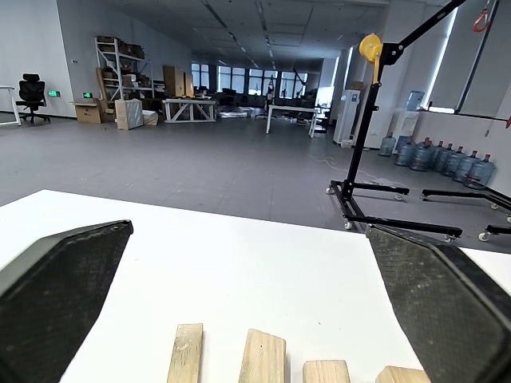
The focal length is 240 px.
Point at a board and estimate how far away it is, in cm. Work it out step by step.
Position in the image: (263, 365)
Opposite edges: (243, 356), (284, 357)
Size in pixels = √((284 - 243)² + (357 - 356)²) = 41 px
Real size ≈ 3.5 cm
Distance from the camera = focal length · real size / size in pixels = 240 · 3.5 / 41 = 20.5 cm
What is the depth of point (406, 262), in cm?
7.2
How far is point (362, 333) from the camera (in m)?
0.262
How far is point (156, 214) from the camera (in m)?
0.454
